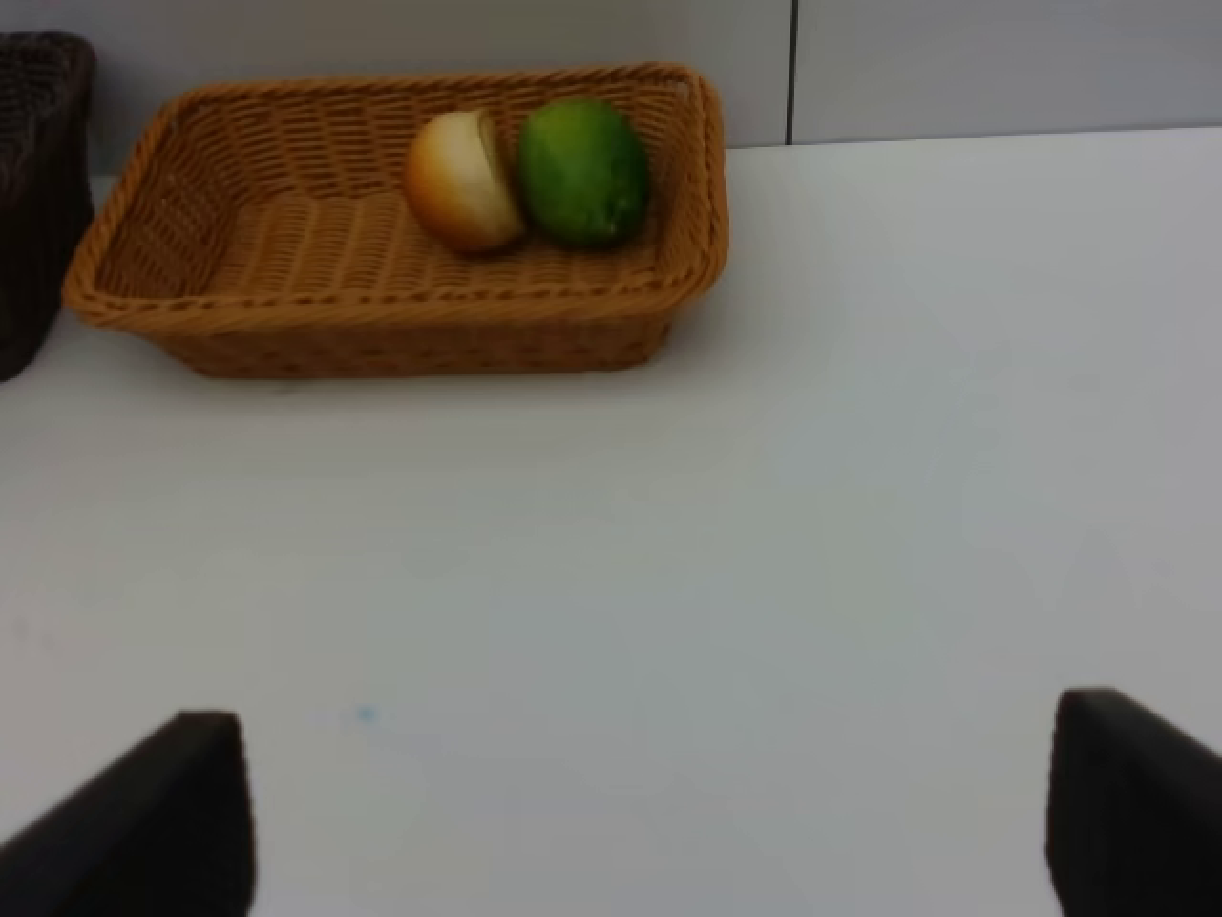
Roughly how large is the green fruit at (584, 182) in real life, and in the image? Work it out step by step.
Real size: about 6.7 cm
Edges: (584, 100), (584, 245)
Size in the image = 245 - 100 = 145 px
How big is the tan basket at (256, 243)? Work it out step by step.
Real size: about 27.7 cm
Edges: (84, 241), (727, 212)
Size in the image = sqrt((727 - 84)^2 + (241 - 212)^2) = 644 px
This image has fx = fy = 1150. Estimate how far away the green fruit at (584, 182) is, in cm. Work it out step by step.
Distance from the camera = focal length * real size / size in the image = 1150 * 6.7 / 145 = 53.1 cm
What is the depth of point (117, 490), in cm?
48.6
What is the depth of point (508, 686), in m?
0.40
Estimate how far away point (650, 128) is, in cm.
58.0
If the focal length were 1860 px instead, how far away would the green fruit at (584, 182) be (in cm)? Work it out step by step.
Distance from the camera = focal length * real size / size in the image = 1860 * 6.7 / 145 = 85.9 cm
